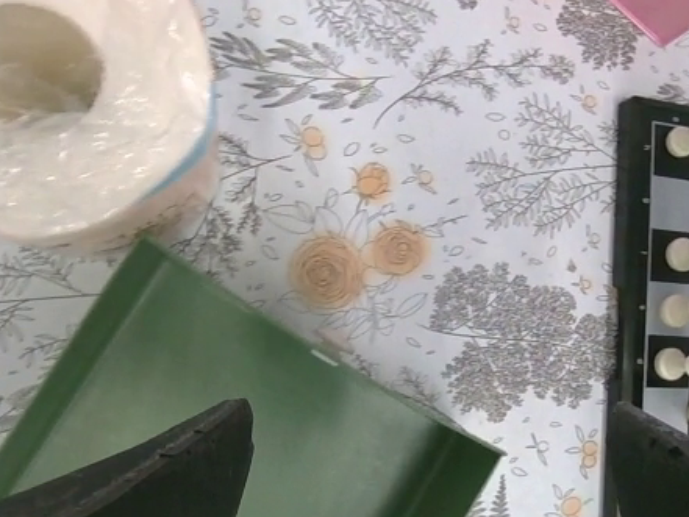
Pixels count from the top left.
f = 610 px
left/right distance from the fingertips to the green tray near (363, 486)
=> 3.6cm to the left
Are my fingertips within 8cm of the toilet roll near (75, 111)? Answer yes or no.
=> no
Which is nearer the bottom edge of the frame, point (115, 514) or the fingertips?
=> point (115, 514)
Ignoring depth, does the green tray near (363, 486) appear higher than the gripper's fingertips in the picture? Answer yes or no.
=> no
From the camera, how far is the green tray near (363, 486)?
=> 32.6cm
